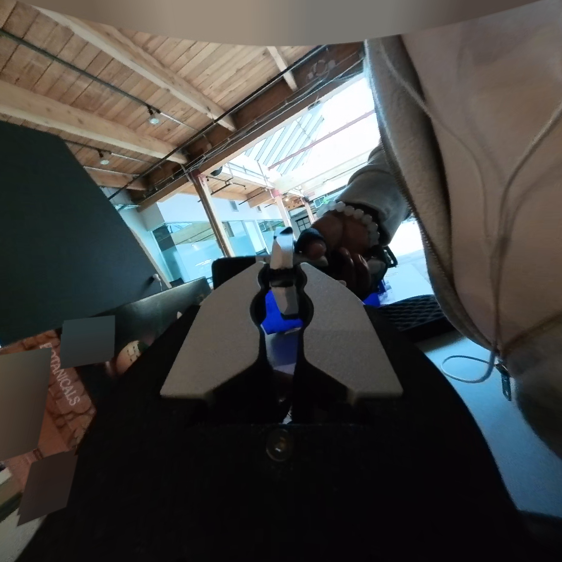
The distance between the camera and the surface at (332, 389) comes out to 7 centimeters.
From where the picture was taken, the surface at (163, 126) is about 379 centimeters away.
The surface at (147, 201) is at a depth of 495 centimeters.
